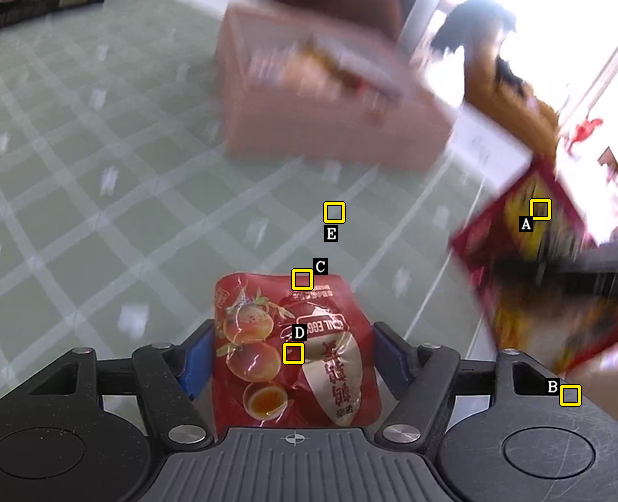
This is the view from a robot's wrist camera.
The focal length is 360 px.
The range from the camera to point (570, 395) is 6.3cm.
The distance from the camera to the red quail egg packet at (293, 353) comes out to 13.0cm.
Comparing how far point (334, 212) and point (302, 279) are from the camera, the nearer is point (302, 279).
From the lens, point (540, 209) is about 18.3cm away.
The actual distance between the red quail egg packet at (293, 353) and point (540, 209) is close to 16.4cm.
